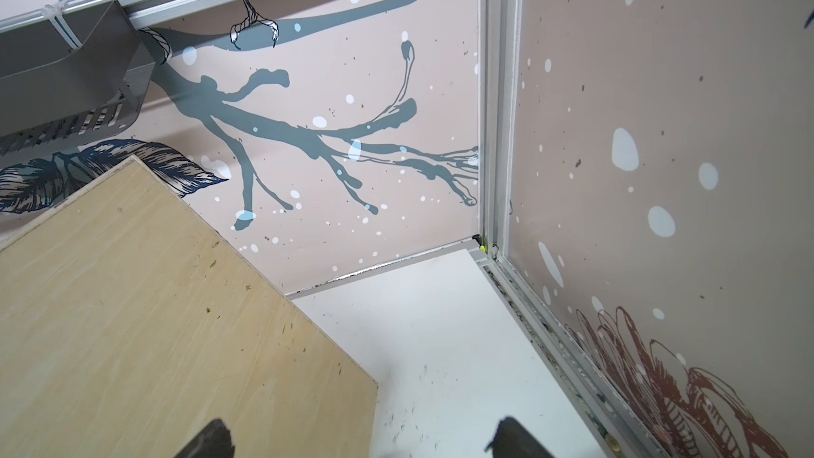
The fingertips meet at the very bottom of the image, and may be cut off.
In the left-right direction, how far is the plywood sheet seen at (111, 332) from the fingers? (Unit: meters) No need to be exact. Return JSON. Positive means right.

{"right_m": -0.14}

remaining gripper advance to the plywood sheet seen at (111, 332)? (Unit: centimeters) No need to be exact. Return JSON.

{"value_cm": 7}

